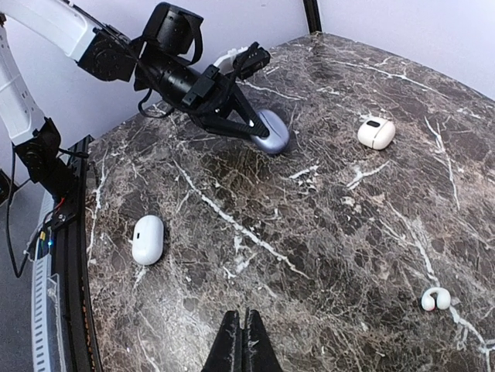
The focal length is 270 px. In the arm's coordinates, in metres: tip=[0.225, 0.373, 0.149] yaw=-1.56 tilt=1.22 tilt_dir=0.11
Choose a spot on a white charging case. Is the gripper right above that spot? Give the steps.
White charging case: at (148, 229)
Spot straight below the gripper: (283, 357)
Gap right in the picture ~ -0.144 m
Gap up in the picture ~ 0.144 m
Picture right, in the arm's axes = (cos(yaw), sin(yaw)) = (cos(-1.56), sin(-1.56)) = (0.011, -1.000)
Picture up, in the arm's axes = (-sin(yaw), cos(yaw)) = (1.000, 0.011)
Move = gap right * picture right + gap up * picture up = -0.144 * (0.011, -1.000) + 0.144 * (1.000, 0.011) = (0.142, 0.146) m
Target = tip + move = (0.225, 0.373) + (0.142, 0.146) = (0.367, 0.519) m
Length of the move = sqrt(0.142**2 + 0.146**2) = 0.204 m
Lined up (within 0.02 m)? 0.204 >= 0.02, so no
